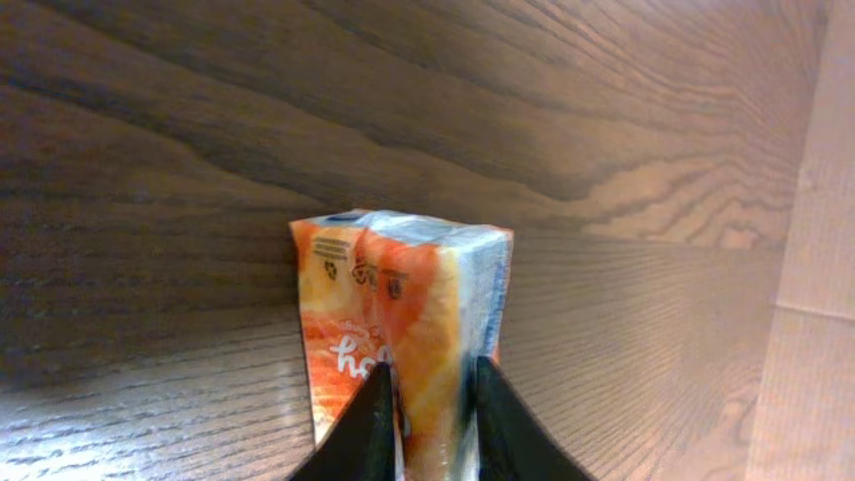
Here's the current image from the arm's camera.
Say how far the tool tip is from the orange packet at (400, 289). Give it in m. Something like 0.029 m.
